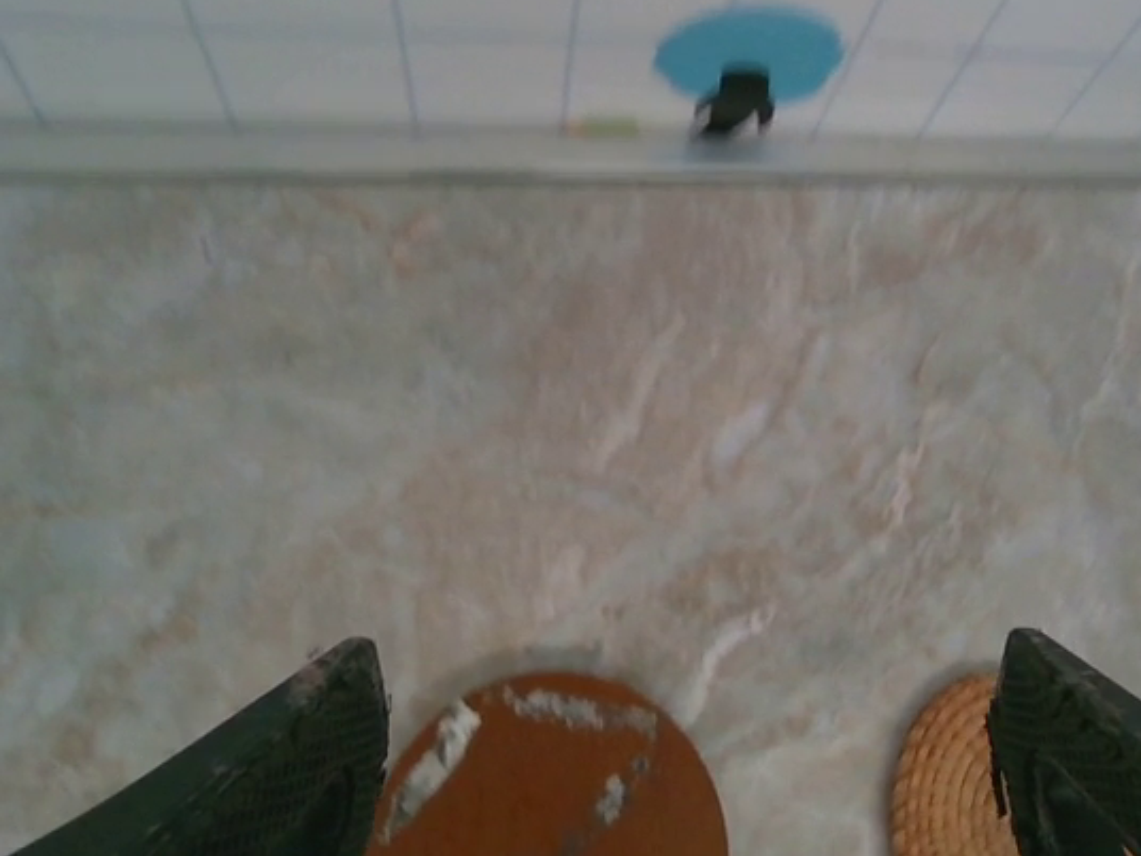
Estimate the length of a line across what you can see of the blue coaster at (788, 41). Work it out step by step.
Physical span ≈ 8.9 cm
Edges: (656, 55), (841, 55)
Apparent span = 841 - 656 = 185 px
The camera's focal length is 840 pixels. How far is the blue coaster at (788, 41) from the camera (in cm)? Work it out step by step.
Distance from the camera = focal length · physical span / apparent span = 840 · 8.9 / 185 = 40.4 cm
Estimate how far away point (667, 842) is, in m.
0.254
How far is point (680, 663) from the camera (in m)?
0.289
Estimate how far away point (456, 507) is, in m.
0.299
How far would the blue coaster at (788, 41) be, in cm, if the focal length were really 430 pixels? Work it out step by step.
Distance from the camera = focal length · physical span / apparent span = 430 · 8.9 / 185 = 20.7 cm
